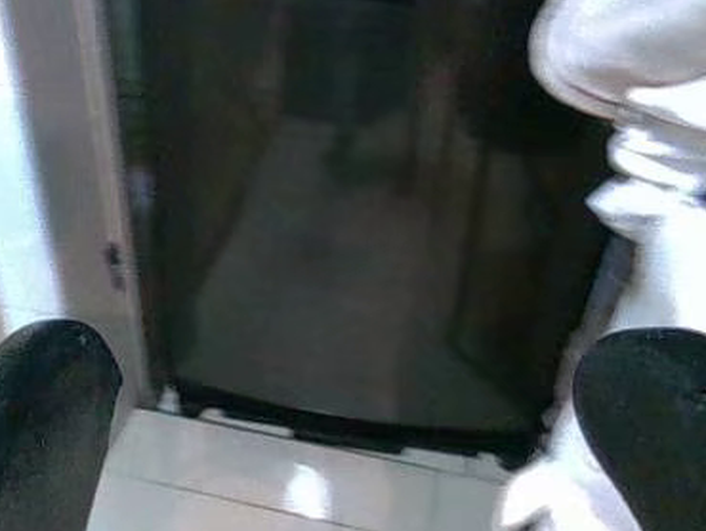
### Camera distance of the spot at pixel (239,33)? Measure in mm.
840

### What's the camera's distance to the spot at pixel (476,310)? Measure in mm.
926

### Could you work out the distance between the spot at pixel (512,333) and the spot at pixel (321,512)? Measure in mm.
326

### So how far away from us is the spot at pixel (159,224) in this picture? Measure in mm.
959

